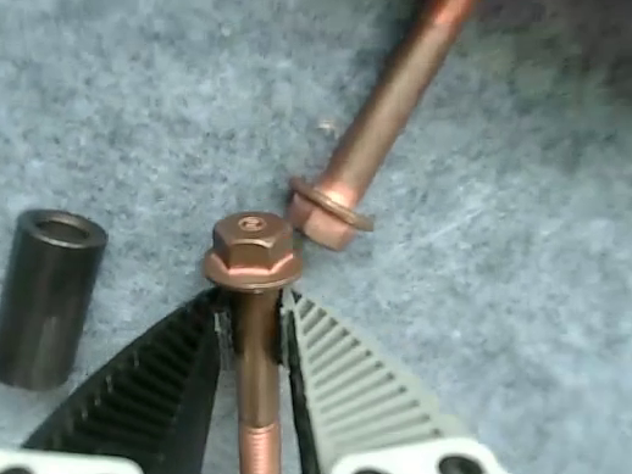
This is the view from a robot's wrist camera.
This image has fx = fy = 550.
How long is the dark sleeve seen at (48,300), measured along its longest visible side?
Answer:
37 mm.
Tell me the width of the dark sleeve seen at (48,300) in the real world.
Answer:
17 mm.
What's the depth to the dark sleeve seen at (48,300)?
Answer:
109 mm.
